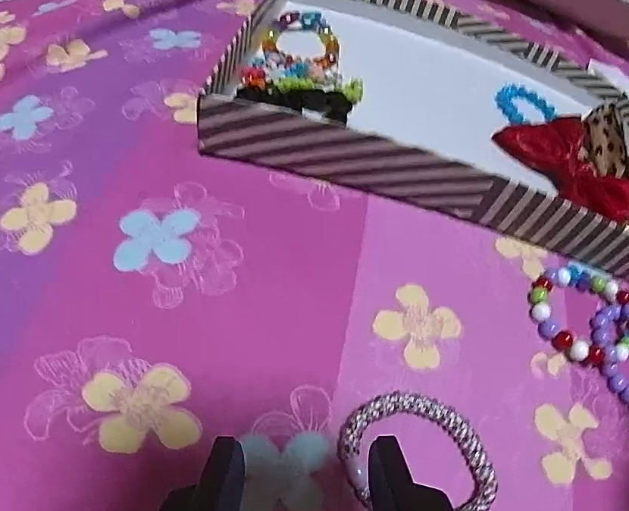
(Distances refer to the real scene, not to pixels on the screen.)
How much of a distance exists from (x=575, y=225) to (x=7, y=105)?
343 millimetres

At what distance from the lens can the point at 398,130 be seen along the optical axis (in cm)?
28.1

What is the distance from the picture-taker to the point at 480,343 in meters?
0.201

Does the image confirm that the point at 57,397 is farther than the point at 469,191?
No

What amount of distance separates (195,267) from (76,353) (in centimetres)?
6.2

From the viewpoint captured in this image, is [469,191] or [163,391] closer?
[163,391]

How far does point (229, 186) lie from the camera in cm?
22.7

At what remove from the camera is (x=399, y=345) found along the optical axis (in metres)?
0.192

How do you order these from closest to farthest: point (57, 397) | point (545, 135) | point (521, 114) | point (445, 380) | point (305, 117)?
point (57, 397)
point (445, 380)
point (305, 117)
point (545, 135)
point (521, 114)

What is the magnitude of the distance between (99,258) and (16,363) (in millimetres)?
58

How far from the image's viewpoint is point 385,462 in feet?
0.332

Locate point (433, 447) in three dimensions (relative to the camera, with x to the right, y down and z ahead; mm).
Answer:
(47, 73, 166)

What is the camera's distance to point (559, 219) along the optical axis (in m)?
0.225

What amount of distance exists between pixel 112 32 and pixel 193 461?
30.8cm

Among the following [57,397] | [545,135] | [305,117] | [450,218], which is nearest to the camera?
[57,397]

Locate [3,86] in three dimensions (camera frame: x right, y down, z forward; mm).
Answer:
(-205, -123, 249)

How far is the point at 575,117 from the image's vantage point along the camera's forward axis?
11.13 inches

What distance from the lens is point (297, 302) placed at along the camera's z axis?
0.194m

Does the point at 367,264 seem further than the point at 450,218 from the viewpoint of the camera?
No

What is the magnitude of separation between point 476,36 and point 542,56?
0.213ft

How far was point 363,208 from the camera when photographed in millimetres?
235

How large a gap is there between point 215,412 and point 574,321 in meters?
0.188

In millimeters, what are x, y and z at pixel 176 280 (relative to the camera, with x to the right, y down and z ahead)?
(-58, 9, 190)
